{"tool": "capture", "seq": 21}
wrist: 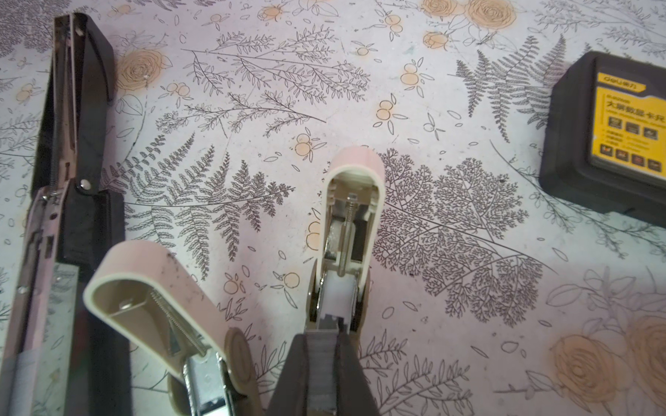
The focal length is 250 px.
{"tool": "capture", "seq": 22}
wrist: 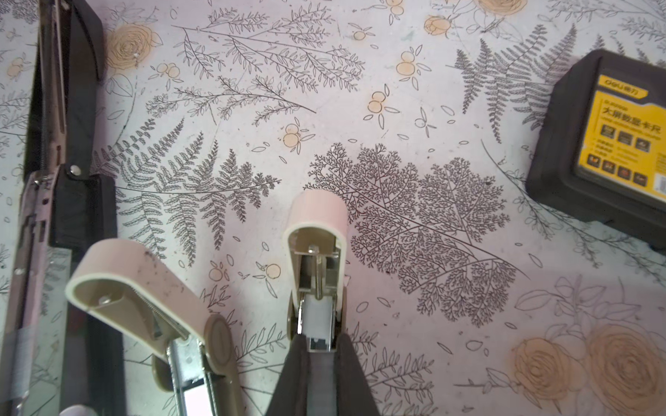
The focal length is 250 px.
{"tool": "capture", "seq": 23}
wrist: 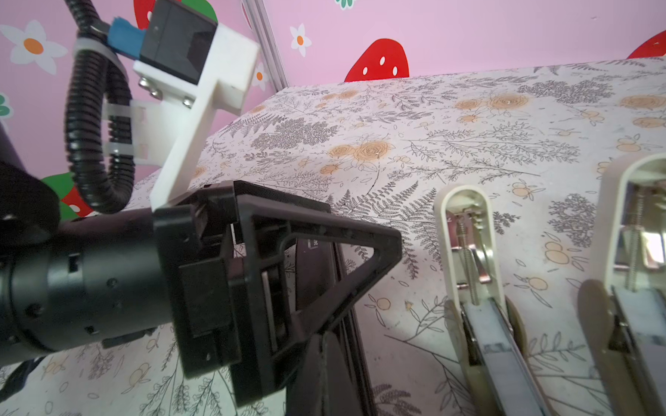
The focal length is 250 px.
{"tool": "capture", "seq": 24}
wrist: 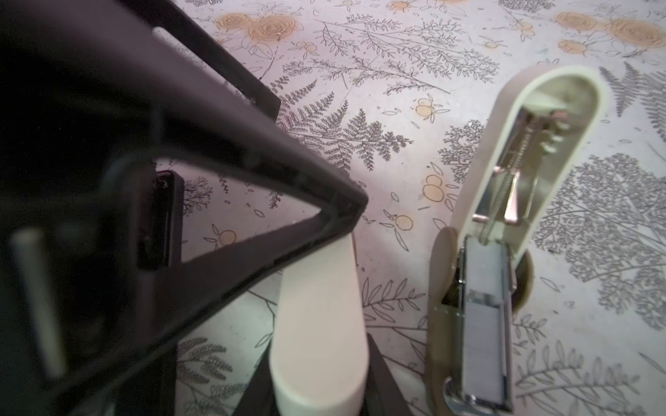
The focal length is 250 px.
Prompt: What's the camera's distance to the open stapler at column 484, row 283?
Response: The estimated depth of the open stapler at column 484, row 283 from the camera is 94 mm.

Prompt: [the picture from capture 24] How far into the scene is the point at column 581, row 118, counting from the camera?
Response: Seen from the camera, the point at column 581, row 118 lies at a depth of 72 mm.

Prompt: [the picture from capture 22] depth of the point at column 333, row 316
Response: The camera depth at the point at column 333, row 316 is 118 mm.

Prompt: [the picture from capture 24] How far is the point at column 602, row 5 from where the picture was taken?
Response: From where the picture was taken, the point at column 602, row 5 is about 226 mm away.

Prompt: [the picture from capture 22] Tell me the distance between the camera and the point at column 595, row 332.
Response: The depth of the point at column 595, row 332 is 137 mm.

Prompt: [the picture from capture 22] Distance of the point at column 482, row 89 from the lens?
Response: The z-distance from the camera to the point at column 482, row 89 is 176 mm.

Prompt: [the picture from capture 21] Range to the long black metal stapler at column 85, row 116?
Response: The long black metal stapler at column 85, row 116 lies at roughly 150 mm from the camera.

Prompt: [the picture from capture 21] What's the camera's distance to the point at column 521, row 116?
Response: Looking through the camera, the point at column 521, row 116 is about 176 mm away.

